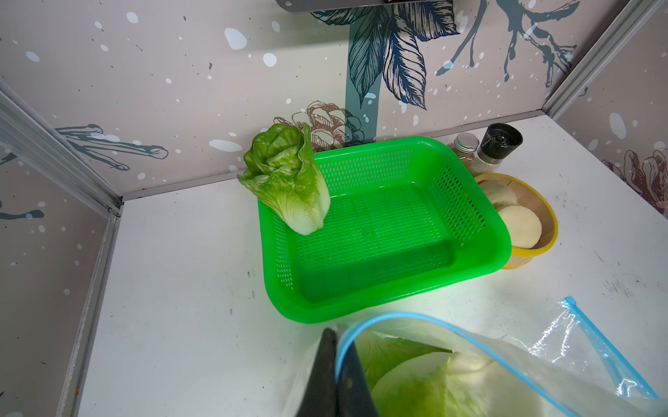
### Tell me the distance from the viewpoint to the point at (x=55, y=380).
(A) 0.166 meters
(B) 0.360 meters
B

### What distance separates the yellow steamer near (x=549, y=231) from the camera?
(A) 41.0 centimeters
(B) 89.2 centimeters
A

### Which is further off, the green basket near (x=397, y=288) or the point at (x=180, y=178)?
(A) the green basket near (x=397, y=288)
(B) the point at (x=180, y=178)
B

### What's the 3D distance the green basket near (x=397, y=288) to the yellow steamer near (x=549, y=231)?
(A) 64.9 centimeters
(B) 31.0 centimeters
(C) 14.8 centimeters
B

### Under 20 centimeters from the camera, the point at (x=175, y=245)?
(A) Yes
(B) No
B

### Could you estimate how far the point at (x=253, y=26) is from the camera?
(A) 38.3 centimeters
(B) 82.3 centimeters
A

